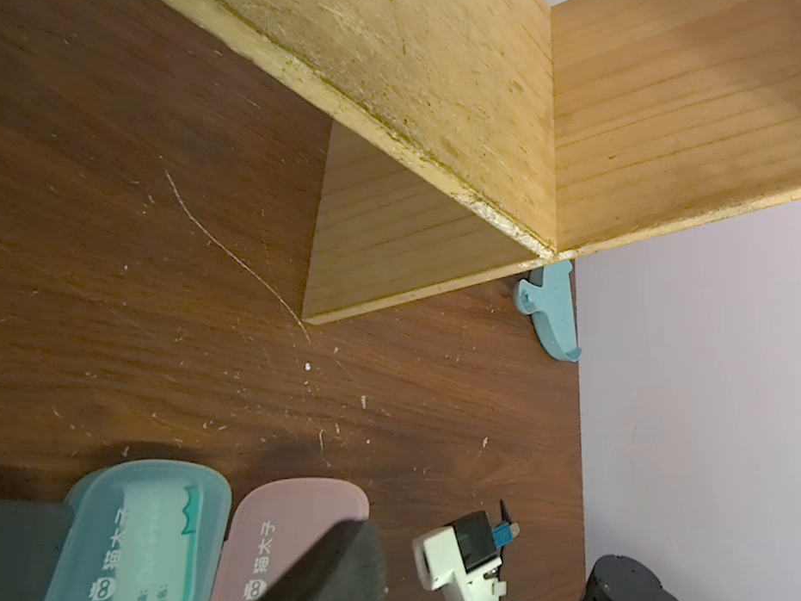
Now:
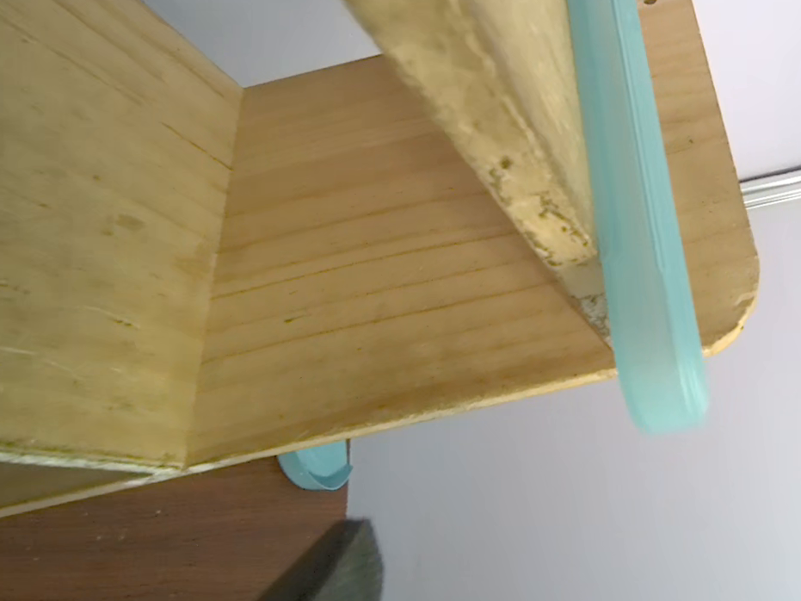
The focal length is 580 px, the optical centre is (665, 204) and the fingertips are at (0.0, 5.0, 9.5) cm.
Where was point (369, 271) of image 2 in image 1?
[665, 120]
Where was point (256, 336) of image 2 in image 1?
[590, 169]
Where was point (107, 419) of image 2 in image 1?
[525, 206]
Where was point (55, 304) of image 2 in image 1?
[498, 127]
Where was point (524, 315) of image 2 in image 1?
[788, 139]
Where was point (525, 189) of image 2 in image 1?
out of view
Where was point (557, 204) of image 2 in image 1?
out of view
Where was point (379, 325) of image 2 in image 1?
[678, 155]
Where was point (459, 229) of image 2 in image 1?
[728, 85]
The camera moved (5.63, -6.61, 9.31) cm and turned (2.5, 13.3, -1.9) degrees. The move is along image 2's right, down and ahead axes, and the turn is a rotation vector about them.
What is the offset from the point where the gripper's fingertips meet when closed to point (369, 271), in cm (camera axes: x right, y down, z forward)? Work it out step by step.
Match in image 1: (665, 120)
Lens distortion: small
Corrected for the turn = (665, 120) rotated by (-2.5, -13.3, 1.9) degrees = (531, 142)
Shift in x = 531 - 369 = 162 px
Pixels from centre = 531 - 665 = -134 px
Depth = (focal length * move right - pixels from centre * move ahead) / shift = (580 * 5.63 - (-134) * 9.31) / 162 = (3265.4 - (-1247.54)) / 162 = 4512.94 / 162 = 27.9 cm
Right of the camera ~ -14.2 cm
Down from the camera ~ 3.0 cm
Offset = (right, down, depth) - fingertips = (-14.2, 3.0, 27.9) - (0.0, 5.0, 9.5) = (-14.2, -2.0, 18.4) cm
Would the fingertips close on that exact spot? no
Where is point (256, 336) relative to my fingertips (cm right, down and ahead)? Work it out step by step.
Match in image 1: (590, 169)
Lens distortion: small
Corrected for the turn = (590, 169) rotated by (-2.5, -13.3, 1.9) degrees = (447, 188)
Shift in x = 447 - 256 = 191 px
Pixels from centre = 447 - 665 = -218 px
Depth = (focal length * move right - pixels from centre * move ahead) / shift = (580 * 5.63 - (-218) * 9.31) / 191 = (3265.4 - (-2029.58)) / 191 = 5294.98 / 191 = 27.7 cm
Right of the camera ~ -19.5 cm
Down from the camera ~ 5.8 cm
Offset = (right, down, depth) - fingertips = (-19.5, 5.8, 27.7) - (0.0, 5.0, 9.5) = (-19.5, 0.8, 18.2) cm
Would the fingertips close on that exact spot? no
